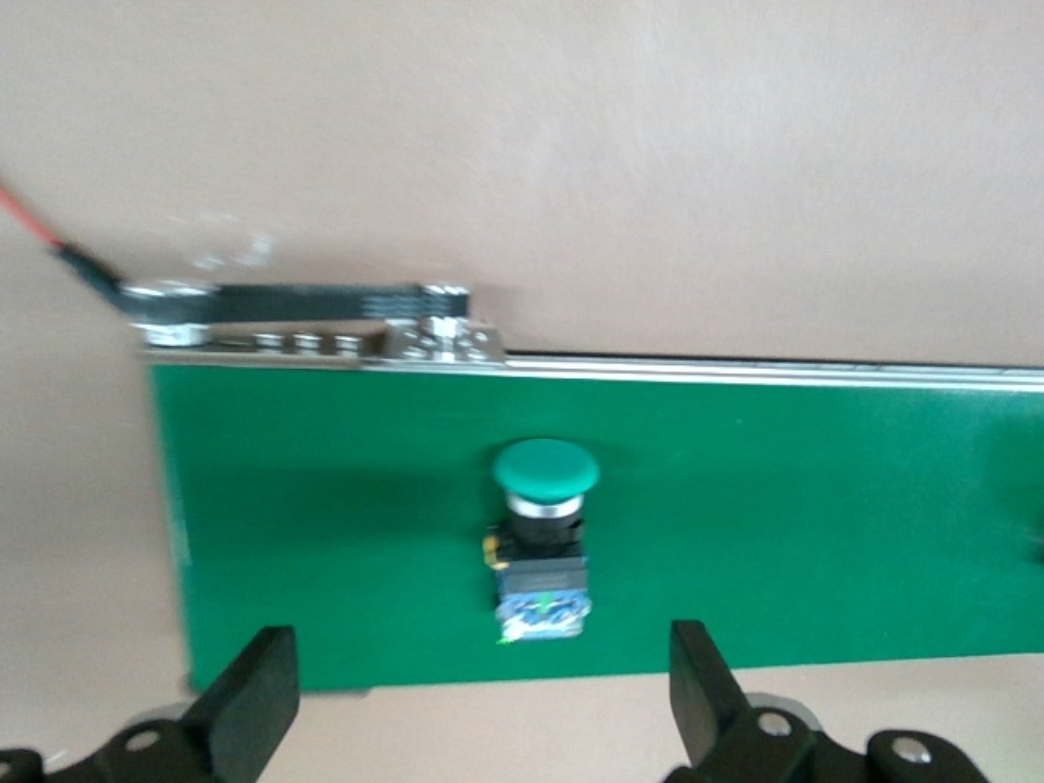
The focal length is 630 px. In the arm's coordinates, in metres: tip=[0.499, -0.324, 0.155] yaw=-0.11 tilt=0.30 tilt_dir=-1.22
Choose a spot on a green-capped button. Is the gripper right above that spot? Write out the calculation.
Green-capped button: pixel (542, 468)
Going straight down, the gripper lands at: (468, 470)
Gap right in the picture ~ 0.029 m
Gap up in the picture ~ 0.004 m
Picture right, in the arm's axes = (cos(yaw), sin(yaw)) = (cos(-0.11), sin(-0.11)) = (0.994, -0.110)
Picture up, in the arm's axes = (-sin(yaw), cos(yaw)) = (0.110, 0.994)
Move = gap right * picture right + gap up * picture up = 0.029 * (0.994, -0.110) + 0.004 * (0.110, 0.994) = (0.029, 0.001) m
New position = tip + move = (0.499, -0.324) + (0.029, 0.001) = (0.528, -0.323) m
Distance to move = sqrt(0.029**2 + 0.001**2) = 0.029 m
Lined up (within 0.02 m)? 0.029 >= 0.02, so no
